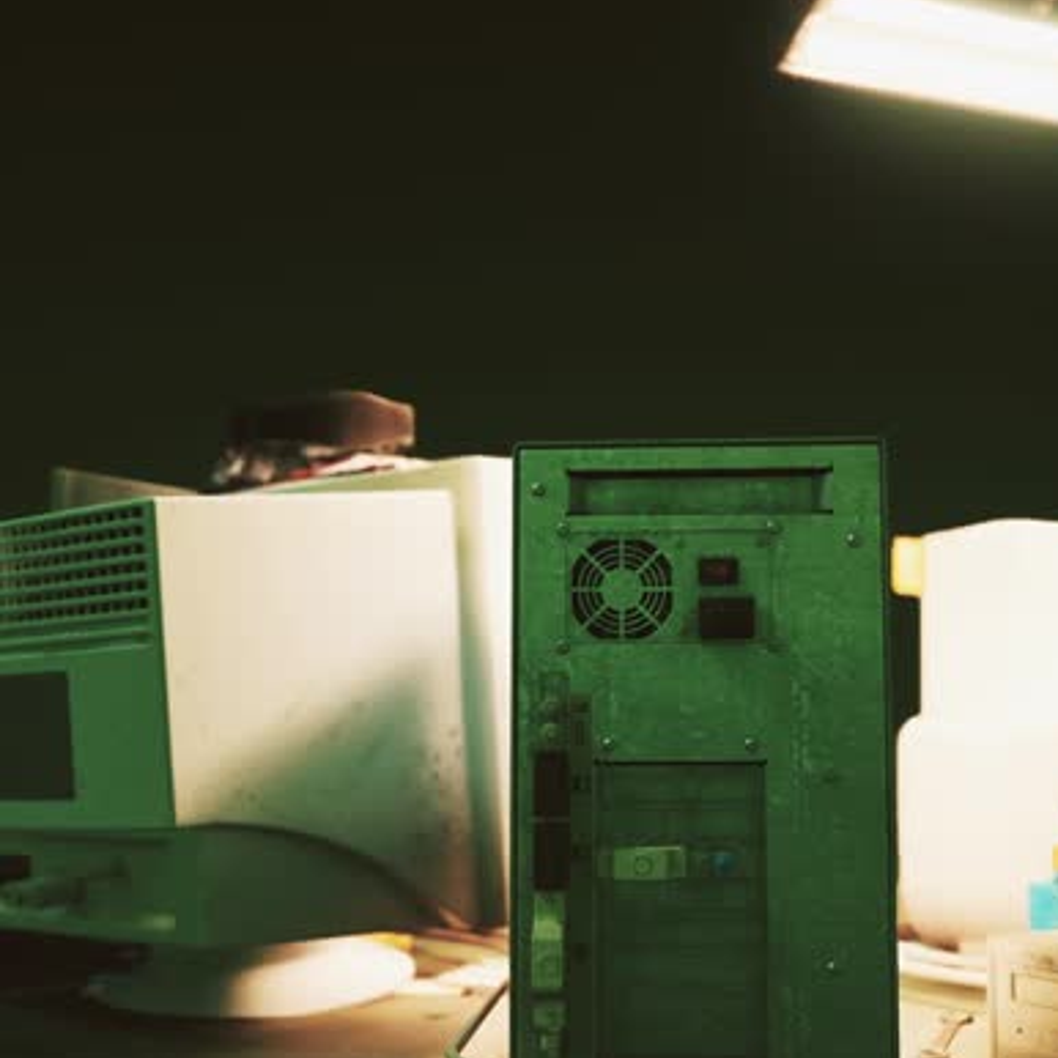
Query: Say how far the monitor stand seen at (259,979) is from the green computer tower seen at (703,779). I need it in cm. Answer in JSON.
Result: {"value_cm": 44}
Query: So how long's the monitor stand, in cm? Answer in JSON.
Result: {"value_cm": 25}
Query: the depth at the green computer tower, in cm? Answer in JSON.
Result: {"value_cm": 81}
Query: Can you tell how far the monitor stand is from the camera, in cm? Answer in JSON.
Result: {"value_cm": 107}
